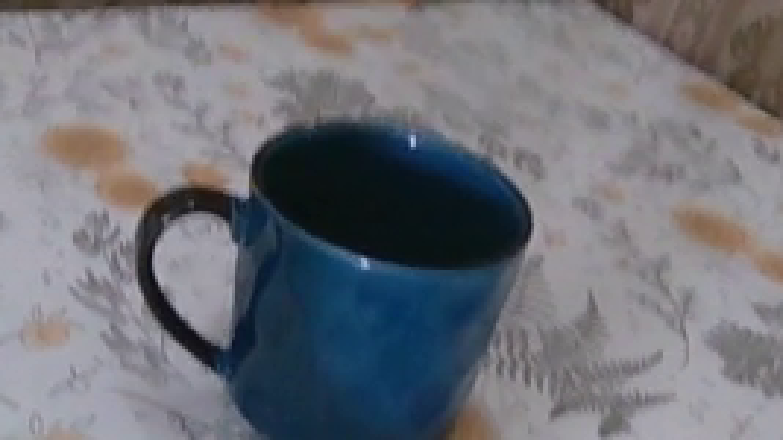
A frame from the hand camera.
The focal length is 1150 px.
The estimated width of the blue mug is 11.0 cm.
